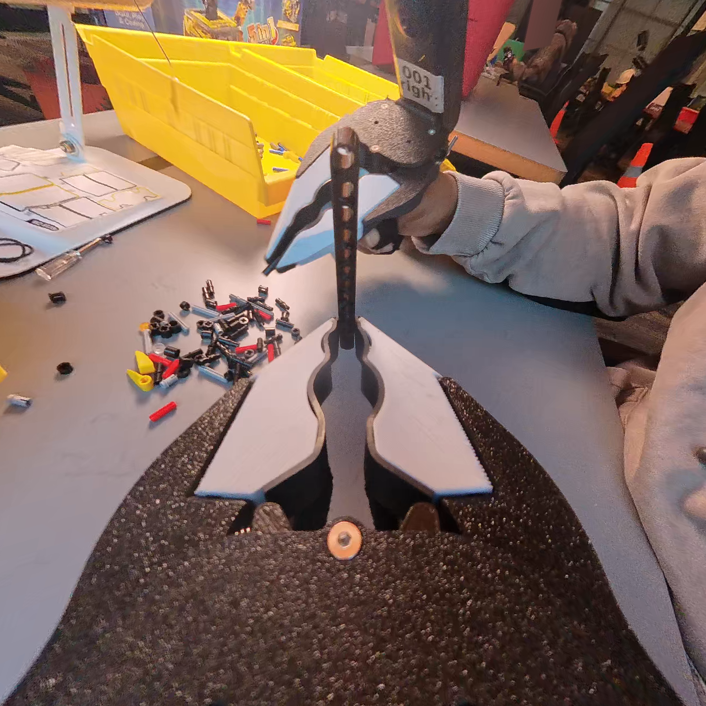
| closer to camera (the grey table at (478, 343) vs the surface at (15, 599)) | the surface at (15, 599) |
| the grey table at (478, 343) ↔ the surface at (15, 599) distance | 35 centimetres |
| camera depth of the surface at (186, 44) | 42 centimetres |
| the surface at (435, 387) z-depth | 9 centimetres |
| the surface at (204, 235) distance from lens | 31 centimetres |
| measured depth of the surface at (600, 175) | 377 centimetres |
